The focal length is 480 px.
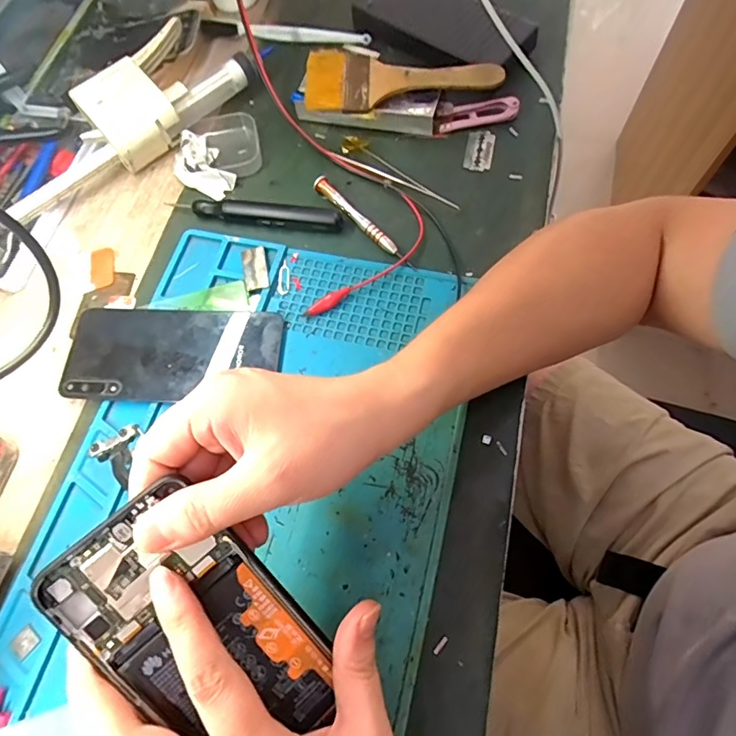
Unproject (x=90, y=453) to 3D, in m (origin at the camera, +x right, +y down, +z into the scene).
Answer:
(-0.189, 0.058, 0.327)

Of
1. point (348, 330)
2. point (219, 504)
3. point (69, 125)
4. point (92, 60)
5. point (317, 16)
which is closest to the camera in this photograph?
point (219, 504)

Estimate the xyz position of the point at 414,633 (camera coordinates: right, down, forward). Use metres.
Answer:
(0.027, 0.151, 0.274)

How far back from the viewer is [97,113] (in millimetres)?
387

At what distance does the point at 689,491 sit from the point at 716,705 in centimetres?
23.1

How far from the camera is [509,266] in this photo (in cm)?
28.3

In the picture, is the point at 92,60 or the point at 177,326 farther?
the point at 92,60

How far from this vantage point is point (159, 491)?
8.42 inches

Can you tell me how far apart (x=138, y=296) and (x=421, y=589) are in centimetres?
29.7

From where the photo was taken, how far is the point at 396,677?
266 mm

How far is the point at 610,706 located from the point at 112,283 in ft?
1.81

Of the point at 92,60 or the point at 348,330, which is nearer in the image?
the point at 348,330

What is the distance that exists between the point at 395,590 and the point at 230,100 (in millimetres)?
444

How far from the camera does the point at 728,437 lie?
2.145 feet

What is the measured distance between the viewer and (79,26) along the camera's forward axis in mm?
500

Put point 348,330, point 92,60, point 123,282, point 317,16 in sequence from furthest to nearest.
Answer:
point 317,16
point 92,60
point 123,282
point 348,330

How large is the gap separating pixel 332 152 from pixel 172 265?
16.6cm

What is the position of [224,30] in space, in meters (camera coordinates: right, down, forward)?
(-0.148, -0.346, 0.493)

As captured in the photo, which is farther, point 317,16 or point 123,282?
point 317,16

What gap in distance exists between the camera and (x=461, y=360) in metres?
0.25

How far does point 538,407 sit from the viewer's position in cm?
57.3

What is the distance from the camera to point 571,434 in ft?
1.79

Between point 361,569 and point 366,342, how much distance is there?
0.497 ft
